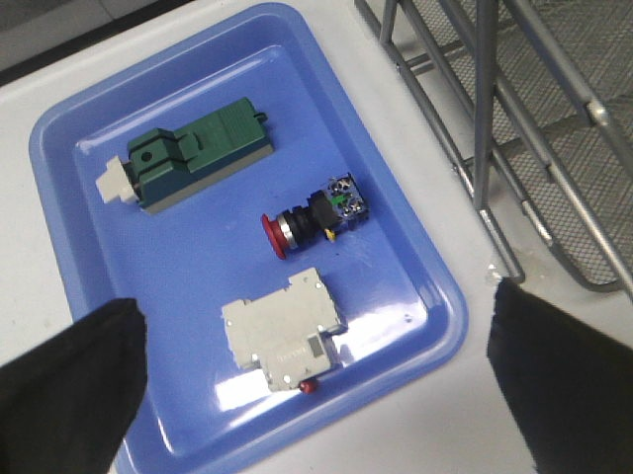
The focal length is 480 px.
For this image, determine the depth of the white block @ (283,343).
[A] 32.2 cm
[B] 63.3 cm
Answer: [A]
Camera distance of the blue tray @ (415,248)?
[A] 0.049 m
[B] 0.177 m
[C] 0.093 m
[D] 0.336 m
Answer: [D]
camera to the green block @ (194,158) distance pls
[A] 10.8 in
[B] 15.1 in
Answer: [B]
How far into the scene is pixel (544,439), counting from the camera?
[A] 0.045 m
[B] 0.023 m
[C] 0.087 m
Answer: [C]
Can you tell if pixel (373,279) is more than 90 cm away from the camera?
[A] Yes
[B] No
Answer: [B]
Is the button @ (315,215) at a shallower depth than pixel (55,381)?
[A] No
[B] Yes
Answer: [A]
